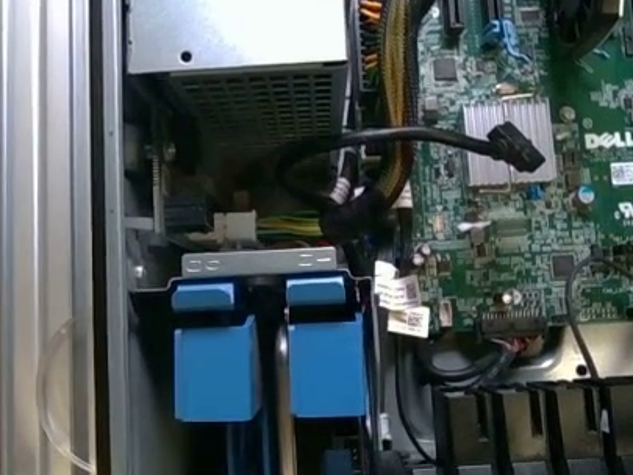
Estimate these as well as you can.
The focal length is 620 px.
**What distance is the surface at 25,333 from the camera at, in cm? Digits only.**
34.0

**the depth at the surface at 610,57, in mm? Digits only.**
327

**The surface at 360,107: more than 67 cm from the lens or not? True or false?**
False

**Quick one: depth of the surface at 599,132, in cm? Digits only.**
32.2

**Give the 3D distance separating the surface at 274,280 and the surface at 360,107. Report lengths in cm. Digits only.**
15.9

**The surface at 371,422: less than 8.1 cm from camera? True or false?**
False

